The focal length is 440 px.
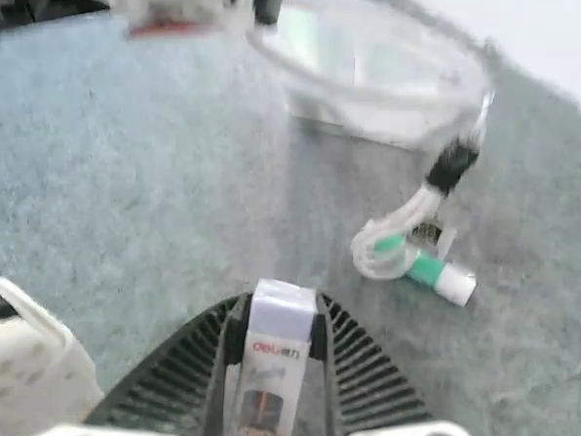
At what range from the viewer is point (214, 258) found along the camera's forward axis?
1.018 feet

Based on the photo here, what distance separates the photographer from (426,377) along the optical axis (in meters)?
0.270

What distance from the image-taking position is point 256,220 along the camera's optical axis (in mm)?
333

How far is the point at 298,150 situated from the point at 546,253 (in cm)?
21.3

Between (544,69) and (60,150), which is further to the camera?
(544,69)

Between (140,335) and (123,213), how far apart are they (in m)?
0.101

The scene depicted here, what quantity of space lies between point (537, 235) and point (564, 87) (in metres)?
0.271

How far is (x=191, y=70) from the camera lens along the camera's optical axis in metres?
0.450

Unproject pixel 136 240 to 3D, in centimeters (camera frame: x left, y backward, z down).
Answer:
(10.9, -31.7, 1.6)

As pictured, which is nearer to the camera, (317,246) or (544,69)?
(317,246)

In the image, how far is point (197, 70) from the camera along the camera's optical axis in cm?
45.0

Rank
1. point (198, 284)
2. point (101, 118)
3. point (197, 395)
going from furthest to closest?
point (101, 118)
point (198, 284)
point (197, 395)

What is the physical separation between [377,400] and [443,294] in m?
0.236

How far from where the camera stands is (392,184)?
0.361m

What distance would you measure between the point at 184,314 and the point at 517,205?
27.6cm

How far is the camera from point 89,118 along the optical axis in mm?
400

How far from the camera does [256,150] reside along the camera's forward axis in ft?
1.245

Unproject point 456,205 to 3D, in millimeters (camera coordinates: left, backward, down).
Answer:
(-139, -363, -11)

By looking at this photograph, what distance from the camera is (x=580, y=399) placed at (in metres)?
0.268

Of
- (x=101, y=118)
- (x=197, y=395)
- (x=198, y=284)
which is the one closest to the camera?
(x=197, y=395)

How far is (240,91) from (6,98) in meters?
0.217

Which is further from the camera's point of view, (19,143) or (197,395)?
(19,143)

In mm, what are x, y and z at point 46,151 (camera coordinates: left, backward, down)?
(204, -375, -55)
